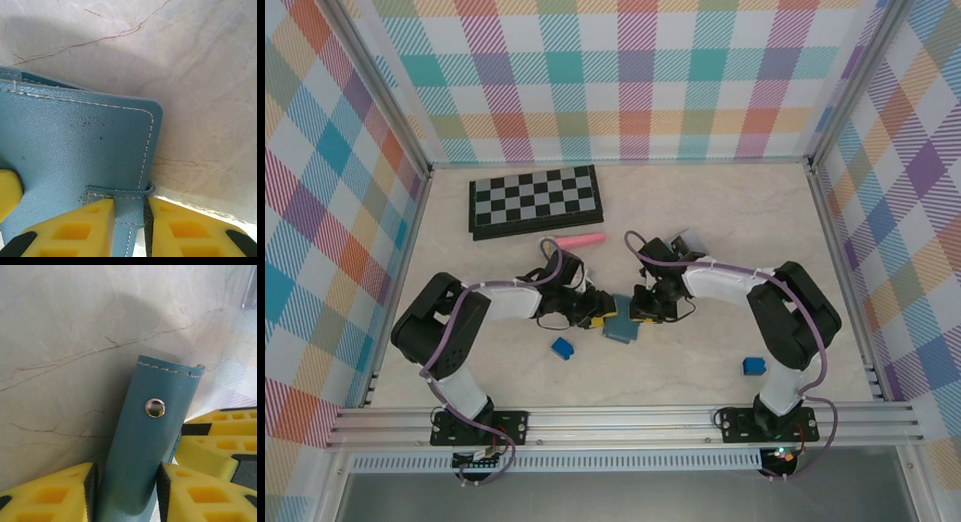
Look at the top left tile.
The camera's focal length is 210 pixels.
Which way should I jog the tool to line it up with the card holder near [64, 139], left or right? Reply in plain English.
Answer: Measured against the claw, the card holder near [64, 139] lies left.
